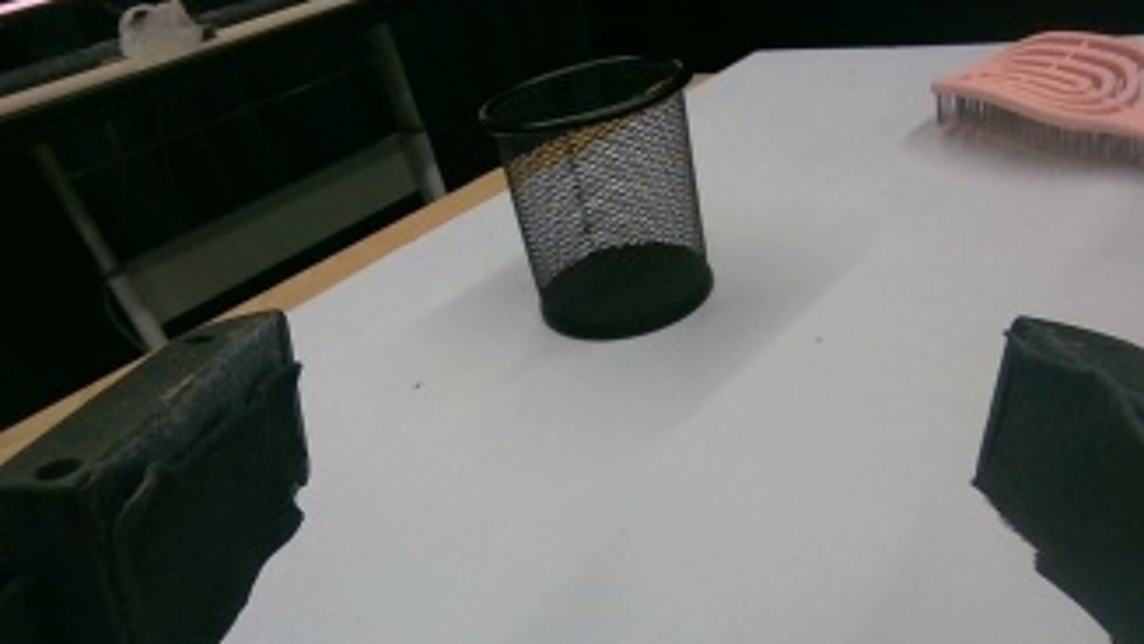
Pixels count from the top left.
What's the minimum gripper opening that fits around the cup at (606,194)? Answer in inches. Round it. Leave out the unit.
3

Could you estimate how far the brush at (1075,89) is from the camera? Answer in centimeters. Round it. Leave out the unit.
39

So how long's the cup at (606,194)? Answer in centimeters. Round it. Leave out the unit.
13

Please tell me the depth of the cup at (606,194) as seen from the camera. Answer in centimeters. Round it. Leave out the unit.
30

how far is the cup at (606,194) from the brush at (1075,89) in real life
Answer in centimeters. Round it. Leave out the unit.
27

